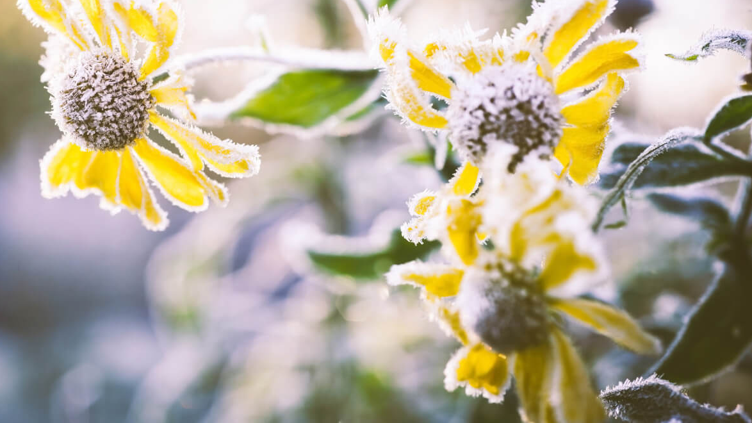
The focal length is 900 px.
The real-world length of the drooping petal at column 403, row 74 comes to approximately 1.5 cm.
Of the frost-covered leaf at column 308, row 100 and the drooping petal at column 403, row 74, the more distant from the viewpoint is the frost-covered leaf.
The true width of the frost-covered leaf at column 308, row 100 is 1.0 cm.
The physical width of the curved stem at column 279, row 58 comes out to 0.2 cm.
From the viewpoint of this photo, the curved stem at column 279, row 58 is 13.0 cm away.
